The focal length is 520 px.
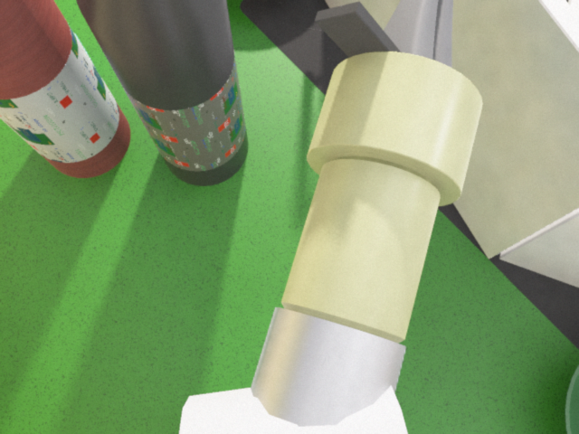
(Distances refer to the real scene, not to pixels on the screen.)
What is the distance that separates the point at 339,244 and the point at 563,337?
35.6 cm

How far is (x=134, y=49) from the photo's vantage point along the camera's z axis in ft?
0.99

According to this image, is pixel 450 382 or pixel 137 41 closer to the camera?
pixel 137 41

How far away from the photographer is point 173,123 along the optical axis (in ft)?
1.28

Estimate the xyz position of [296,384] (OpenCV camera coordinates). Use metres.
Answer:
(0.003, 0.069, 0.213)

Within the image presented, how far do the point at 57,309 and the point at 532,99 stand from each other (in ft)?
1.42

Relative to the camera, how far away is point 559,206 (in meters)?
0.36

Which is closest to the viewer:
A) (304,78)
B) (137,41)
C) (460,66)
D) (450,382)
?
(137,41)

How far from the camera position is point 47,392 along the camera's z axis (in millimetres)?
460

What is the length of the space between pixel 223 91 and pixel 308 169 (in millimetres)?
164

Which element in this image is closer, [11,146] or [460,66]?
[460,66]

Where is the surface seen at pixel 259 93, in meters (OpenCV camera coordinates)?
(-0.032, -0.131, 0.550)

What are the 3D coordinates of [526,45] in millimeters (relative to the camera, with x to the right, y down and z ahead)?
(147, -106, 321)

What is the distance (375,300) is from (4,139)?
468 mm

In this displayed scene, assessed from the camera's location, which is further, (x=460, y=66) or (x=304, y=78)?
(x=304, y=78)

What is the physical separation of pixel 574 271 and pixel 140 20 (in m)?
0.41

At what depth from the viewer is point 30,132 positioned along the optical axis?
0.42 m

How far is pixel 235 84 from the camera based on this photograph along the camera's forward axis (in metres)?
0.40

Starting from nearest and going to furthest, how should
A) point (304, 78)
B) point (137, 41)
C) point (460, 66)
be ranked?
point (137, 41) < point (460, 66) < point (304, 78)

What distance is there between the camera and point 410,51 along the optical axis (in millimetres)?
250

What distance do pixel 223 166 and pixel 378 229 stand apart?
28.7cm

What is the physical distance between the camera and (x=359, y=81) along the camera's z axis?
0.785 feet

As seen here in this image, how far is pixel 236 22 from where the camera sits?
576 millimetres
